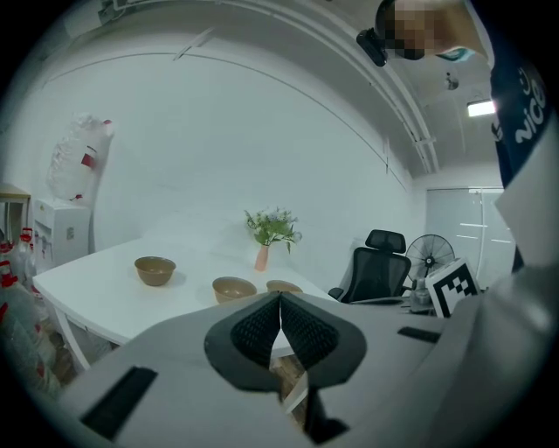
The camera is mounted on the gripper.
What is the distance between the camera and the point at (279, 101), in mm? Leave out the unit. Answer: 781
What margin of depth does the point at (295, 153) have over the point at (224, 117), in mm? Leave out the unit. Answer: 202
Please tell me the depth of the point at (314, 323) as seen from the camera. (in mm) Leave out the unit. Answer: 68
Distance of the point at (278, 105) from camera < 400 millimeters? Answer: No.
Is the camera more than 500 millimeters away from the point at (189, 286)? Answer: No.
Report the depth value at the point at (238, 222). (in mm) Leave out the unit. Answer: 735
